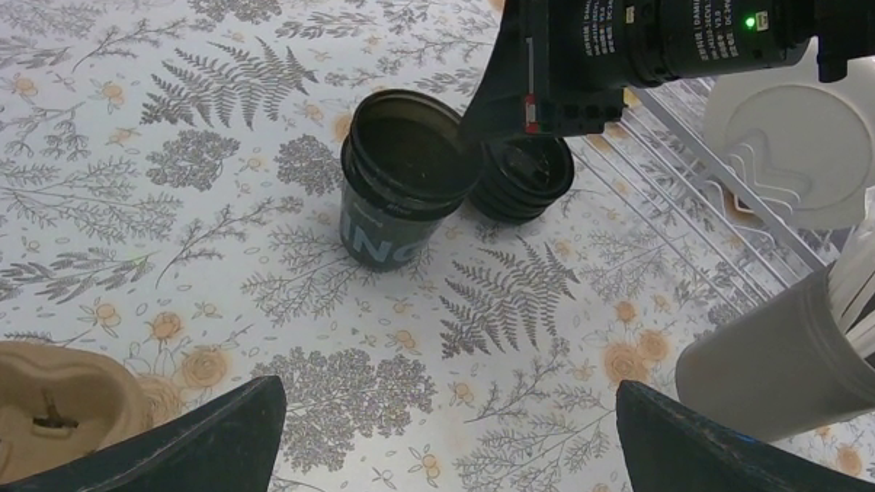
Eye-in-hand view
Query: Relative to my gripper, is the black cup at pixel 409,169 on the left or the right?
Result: Left.
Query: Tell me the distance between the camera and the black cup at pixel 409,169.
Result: About 40.7 centimeters.
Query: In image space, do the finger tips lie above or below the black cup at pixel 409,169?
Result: Below.
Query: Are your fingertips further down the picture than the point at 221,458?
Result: No.
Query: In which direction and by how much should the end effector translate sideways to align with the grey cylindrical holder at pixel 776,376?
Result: Right: 23.6 centimeters.
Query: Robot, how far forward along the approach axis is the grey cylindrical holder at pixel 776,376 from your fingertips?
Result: About 15.4 centimeters.
